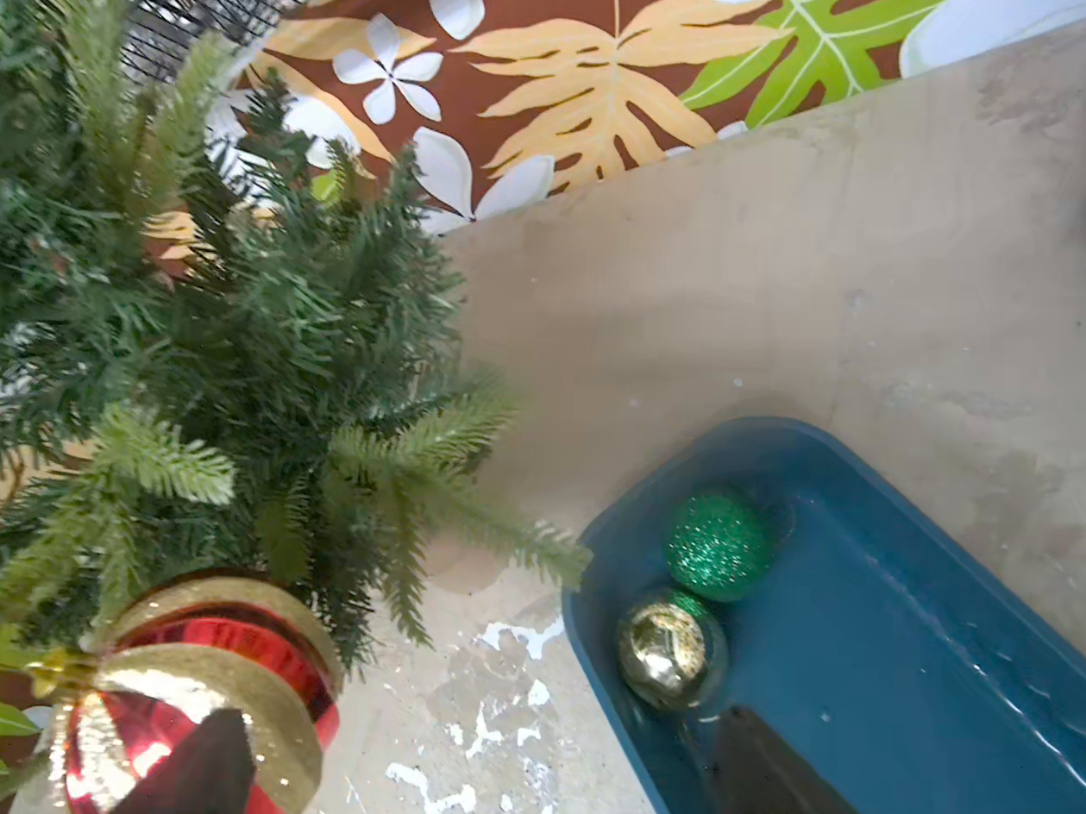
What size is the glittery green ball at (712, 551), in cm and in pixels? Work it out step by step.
Physical size ≈ 5.2 cm
Endpoints: (684, 586), (749, 506)
Apparent size = √((749 − 684)² + (586 − 506)²) = 103 px
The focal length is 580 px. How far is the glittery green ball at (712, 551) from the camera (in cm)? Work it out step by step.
Distance from the camera = focal length × physical size / apparent size = 580 × 5.2 / 103 = 29.3 cm
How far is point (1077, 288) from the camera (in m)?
0.318
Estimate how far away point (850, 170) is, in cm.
42.1
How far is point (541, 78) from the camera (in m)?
0.497
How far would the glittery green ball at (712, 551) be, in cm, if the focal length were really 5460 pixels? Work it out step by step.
Distance from the camera = focal length × physical size / apparent size = 5460 × 5.2 / 103 = 275.7 cm
